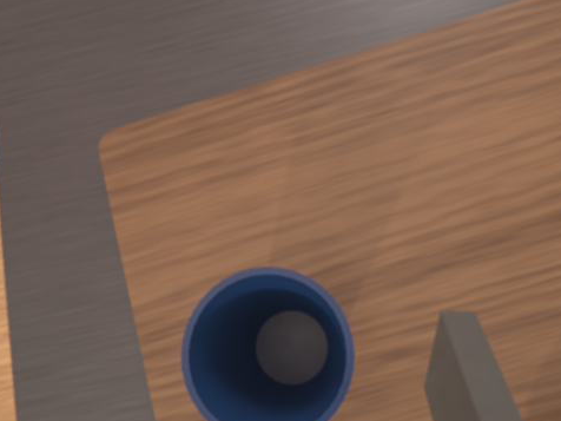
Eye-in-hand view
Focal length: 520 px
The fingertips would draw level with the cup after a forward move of 0.145 m.
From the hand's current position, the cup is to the right.
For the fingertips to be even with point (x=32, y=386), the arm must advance 0.146 m.
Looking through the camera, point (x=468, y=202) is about 0.310 m away.
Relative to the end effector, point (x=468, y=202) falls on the right.
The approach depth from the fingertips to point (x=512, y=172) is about 0.213 m.
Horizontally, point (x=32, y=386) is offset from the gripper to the left.
